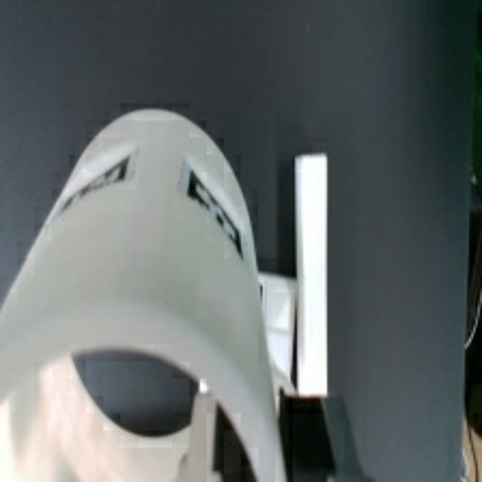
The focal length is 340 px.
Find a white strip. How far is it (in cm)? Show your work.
Position in the image: (313, 171)
Edge pixels: (298, 275), (325, 275)
Span in the image = 325 - 298 = 27 px
Real span: about 2.4 cm
Depth = focal length * real span / span in the image = 340 * 2.4 / 27 = 30.2 cm
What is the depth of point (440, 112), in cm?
32.3
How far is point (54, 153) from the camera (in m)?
0.307
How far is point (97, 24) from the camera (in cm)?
30.1
